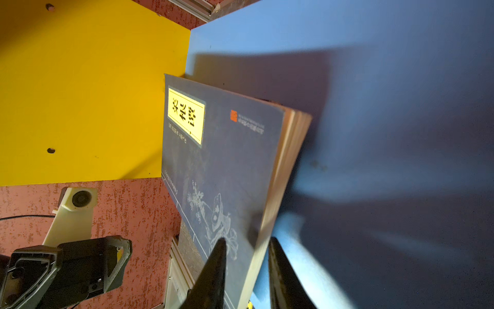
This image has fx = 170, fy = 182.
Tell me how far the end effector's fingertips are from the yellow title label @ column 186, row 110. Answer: 12.8cm
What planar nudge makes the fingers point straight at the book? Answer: 0.5cm to the left / 4.6cm up
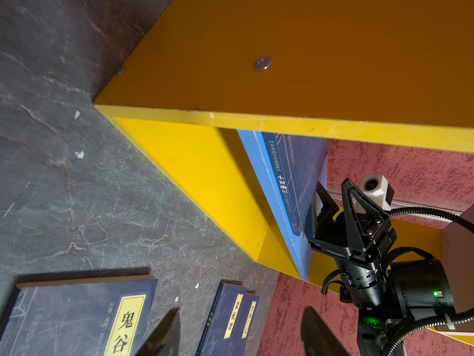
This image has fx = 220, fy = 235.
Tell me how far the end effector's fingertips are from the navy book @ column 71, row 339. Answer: 18.8cm
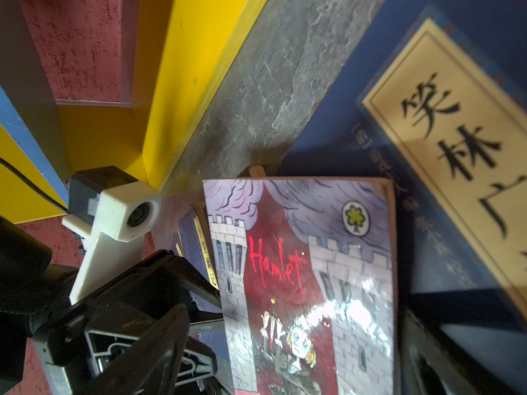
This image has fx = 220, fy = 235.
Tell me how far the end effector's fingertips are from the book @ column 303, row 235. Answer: 3.5cm
